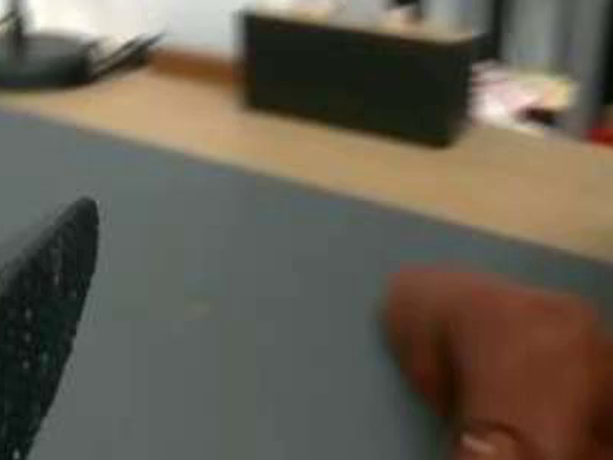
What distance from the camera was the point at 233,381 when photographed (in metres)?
0.365

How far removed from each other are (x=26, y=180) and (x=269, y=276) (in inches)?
9.48

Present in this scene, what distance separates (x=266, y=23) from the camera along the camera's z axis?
741 mm

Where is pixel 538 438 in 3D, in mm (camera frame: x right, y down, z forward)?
(82, 55, 254)

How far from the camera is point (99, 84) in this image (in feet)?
2.786

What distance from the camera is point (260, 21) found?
0.744m

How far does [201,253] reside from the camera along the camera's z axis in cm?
48.3

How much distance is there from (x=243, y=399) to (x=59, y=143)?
1.240 feet

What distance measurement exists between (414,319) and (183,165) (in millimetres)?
314

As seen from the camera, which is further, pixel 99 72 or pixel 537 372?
pixel 99 72

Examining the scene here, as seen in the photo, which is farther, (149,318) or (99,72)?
(99,72)

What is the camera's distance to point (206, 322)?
41.0cm

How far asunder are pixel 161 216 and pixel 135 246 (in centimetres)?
4.8

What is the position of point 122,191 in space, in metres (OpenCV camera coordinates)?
(-0.142, -0.022, 0.567)

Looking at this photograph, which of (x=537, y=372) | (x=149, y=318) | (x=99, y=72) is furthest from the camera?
(x=99, y=72)

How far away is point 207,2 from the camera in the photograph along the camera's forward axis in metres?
0.865

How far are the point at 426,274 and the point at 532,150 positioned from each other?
36.8cm

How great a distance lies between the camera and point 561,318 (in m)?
0.296

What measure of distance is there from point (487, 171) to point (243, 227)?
0.805 ft

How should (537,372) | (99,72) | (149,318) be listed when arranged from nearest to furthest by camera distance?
(537,372) → (149,318) → (99,72)

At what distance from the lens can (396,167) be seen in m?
0.644

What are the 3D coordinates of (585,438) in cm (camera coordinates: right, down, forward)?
(10.8, 6.1, 28.0)
